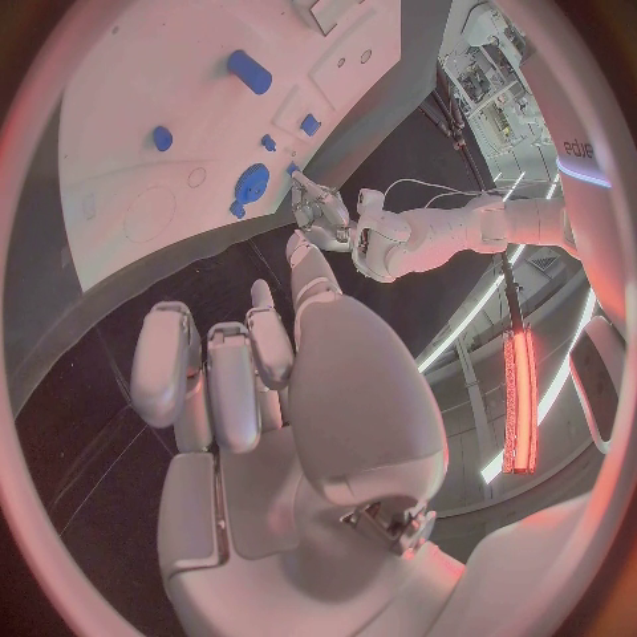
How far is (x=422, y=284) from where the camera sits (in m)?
1.062

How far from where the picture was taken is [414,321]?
114.1 centimetres

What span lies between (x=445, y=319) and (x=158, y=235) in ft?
4.948

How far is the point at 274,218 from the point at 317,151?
185mm

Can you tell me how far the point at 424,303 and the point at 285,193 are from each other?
111.2 cm

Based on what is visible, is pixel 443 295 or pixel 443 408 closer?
pixel 443 295

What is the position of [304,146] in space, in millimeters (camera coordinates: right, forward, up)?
(-14, 269, 249)

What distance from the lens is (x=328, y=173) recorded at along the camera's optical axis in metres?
0.467

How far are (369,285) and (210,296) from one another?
910 mm

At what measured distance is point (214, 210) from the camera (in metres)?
0.227

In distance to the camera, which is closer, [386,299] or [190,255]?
[190,255]

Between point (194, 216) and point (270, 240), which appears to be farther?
point (270, 240)

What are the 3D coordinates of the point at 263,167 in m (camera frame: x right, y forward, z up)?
(-0.074, 0.230, 0.182)

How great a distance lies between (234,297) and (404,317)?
106.1 centimetres

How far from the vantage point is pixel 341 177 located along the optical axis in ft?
1.906

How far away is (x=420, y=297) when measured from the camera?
1.091 meters

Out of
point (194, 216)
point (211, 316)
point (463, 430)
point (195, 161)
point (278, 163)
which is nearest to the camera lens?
point (195, 161)

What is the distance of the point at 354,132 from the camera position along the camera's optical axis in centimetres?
34.5

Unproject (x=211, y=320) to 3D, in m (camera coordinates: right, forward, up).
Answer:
(-0.439, 0.710, -0.009)

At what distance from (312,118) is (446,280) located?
1260 millimetres

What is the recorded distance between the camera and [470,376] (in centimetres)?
187.2

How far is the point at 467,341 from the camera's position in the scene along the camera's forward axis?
217.5cm

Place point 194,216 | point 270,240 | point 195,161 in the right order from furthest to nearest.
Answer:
point 270,240 → point 194,216 → point 195,161
